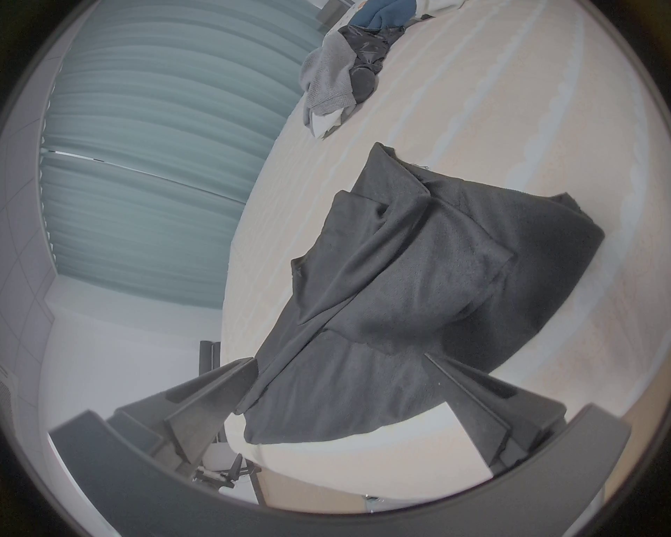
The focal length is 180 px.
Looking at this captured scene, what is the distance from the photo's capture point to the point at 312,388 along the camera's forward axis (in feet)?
0.596

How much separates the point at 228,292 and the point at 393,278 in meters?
1.038

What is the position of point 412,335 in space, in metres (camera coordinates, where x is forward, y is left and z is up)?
(0.110, -0.051, -0.043)

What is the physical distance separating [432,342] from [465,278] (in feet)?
0.142

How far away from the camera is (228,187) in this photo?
1.305 metres

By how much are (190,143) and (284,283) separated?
1.516 metres

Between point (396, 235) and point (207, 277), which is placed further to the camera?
point (207, 277)

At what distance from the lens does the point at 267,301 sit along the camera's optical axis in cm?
36.9

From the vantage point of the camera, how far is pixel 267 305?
0.364m

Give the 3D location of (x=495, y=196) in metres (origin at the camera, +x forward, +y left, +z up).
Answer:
(0.085, -0.100, 0.045)

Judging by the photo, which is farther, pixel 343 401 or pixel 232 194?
pixel 232 194

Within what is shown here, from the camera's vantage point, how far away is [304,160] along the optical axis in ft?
1.282

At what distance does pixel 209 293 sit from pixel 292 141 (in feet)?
7.074

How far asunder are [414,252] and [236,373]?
0.422ft

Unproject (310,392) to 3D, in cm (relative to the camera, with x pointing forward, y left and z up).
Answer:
(18.3, 2.8, -14.2)

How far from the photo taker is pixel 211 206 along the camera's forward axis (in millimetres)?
1346

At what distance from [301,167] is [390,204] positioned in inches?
13.29

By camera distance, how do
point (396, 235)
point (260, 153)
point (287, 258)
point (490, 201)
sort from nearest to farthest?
1. point (490, 201)
2. point (396, 235)
3. point (287, 258)
4. point (260, 153)

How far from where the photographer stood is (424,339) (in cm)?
10.4

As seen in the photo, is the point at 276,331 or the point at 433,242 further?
the point at 276,331

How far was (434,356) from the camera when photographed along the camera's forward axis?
0.081 meters

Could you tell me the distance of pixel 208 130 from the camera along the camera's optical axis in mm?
947

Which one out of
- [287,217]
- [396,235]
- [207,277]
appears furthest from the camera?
[207,277]
